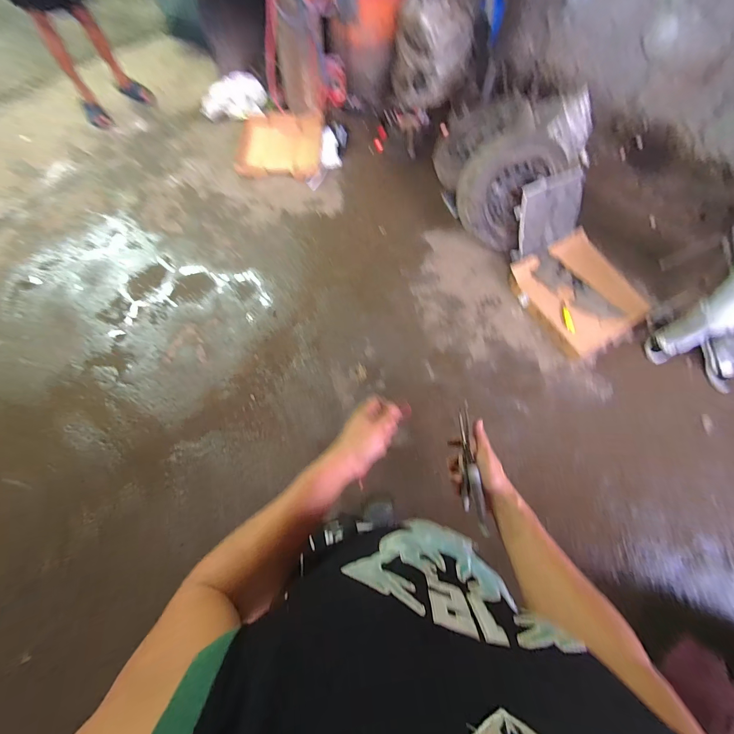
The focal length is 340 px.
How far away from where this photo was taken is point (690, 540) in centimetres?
156.5

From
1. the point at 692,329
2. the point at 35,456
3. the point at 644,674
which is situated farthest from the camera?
the point at 692,329

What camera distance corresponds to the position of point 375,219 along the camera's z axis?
2073 mm

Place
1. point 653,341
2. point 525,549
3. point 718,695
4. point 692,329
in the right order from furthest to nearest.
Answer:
point 653,341, point 692,329, point 718,695, point 525,549

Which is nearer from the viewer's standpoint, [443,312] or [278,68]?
[443,312]

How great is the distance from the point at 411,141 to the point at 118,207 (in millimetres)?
1834

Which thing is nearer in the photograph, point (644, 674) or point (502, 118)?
point (644, 674)

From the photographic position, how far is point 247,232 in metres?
1.983

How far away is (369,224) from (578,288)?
4.078 ft

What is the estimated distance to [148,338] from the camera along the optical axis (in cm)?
174.1

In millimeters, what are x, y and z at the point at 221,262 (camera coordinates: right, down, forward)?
(-825, -594, 1918)

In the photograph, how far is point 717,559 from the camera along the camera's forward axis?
5.048 feet

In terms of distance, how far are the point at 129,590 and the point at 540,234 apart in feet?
8.748

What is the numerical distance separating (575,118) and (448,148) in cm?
68.3

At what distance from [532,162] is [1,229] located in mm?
2920

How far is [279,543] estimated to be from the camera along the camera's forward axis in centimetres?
43.8

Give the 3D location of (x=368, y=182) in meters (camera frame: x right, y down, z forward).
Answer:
(0.010, -1.176, 2.158)

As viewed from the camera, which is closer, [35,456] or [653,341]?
[35,456]

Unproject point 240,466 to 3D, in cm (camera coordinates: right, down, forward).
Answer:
(-57.1, 44.9, 152.2)

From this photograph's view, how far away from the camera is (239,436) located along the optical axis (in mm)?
1563

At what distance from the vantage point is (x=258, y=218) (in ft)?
6.599

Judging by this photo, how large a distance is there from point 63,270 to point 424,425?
2120mm

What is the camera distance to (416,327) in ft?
6.023
